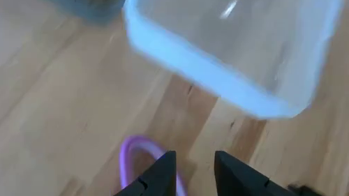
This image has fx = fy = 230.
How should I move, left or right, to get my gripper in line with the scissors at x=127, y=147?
left
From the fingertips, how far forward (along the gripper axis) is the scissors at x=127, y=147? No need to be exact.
about 4 centimeters
